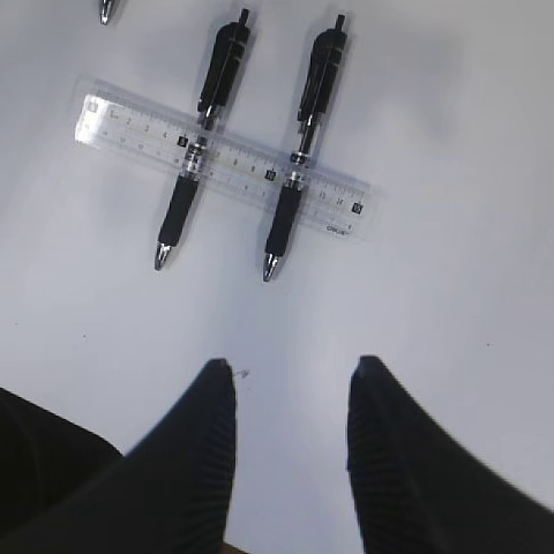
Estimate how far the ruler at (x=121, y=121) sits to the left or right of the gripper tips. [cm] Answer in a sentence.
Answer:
In the left-right direction, the ruler at (x=121, y=121) is displaced from the claw by 9 centimetres left.
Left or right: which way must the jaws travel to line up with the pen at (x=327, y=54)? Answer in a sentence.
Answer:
The pen at (x=327, y=54) lies to the gripper's right.
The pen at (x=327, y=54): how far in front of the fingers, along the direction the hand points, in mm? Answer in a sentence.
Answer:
Depth-wise, along the approach, the pen at (x=327, y=54) lies in front of the fingers by 214 millimetres.
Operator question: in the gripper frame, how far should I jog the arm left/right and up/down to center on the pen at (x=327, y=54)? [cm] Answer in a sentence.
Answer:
The sideways and vertical offset from the gripper's axis to the pen at (x=327, y=54) is 2 centimetres right and 5 centimetres up.
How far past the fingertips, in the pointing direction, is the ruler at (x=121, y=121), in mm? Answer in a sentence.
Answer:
In the gripper's forward direction, the gap from the tips to the ruler at (x=121, y=121) measures 214 millimetres.
